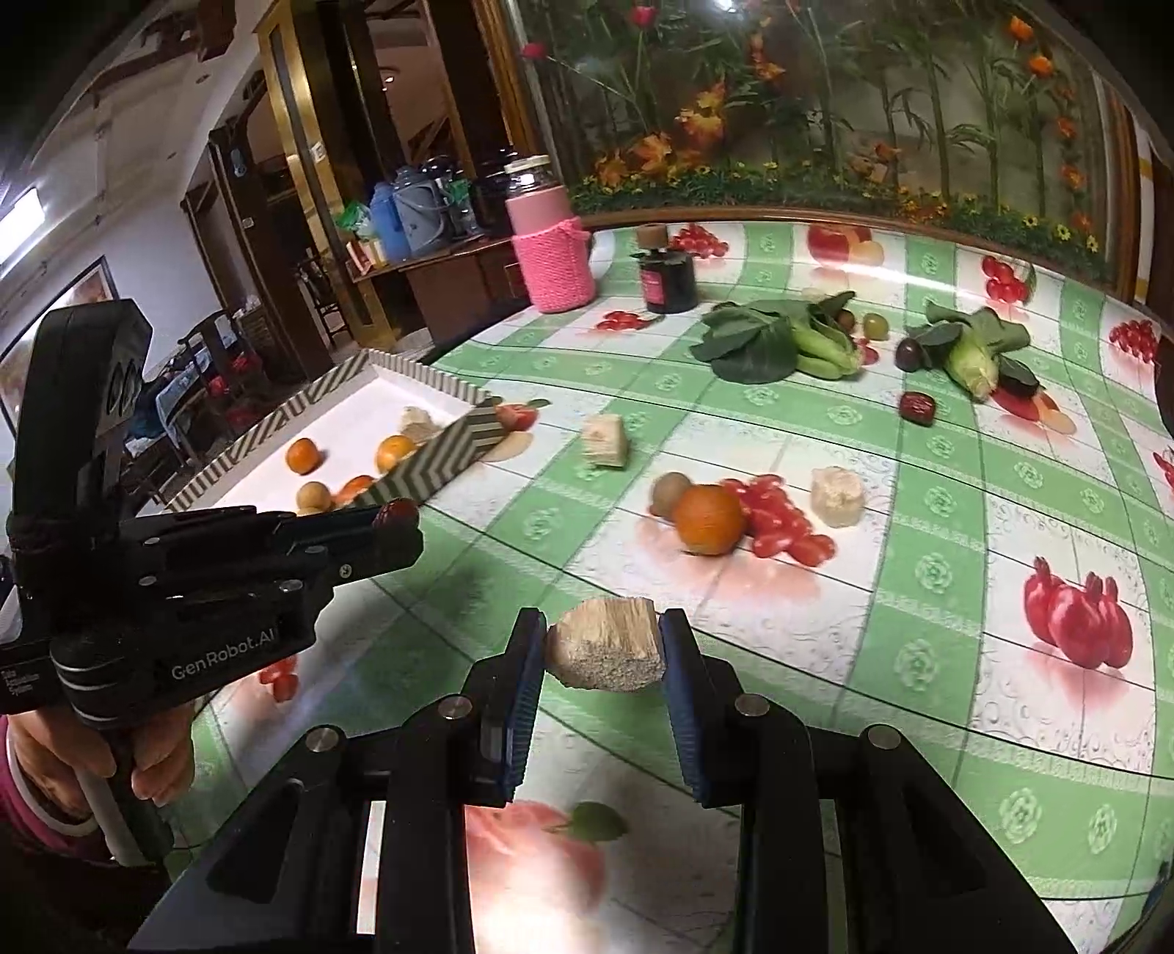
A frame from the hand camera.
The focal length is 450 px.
Query: Horizontally, relative to the beige sugarcane chunk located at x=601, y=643, is the brown round fruit located at x=303, y=455 left or right in the picture?
Result: left
Query: Direction in the image for moving the brown round fruit located at x=303, y=455 to the beige sugarcane chunk? Answer up or down.
Result: down
Query: Is the orange located at x=706, y=514 wider than what fits between fingers that open to 3 inches? Yes or no?
Result: no
Query: To end up at the orange located at x=706, y=514, should the brown round fruit located at x=303, y=455 be nudged left or right?
Result: right
Query: Does the orange located at x=706, y=514 have to move farther from or closer to the camera to get to the beige sugarcane chunk?
Result: closer
Query: Depth from the camera, the beige sugarcane chunk as reference: is the brown round fruit located at x=303, y=455 closer or farther?
Result: farther
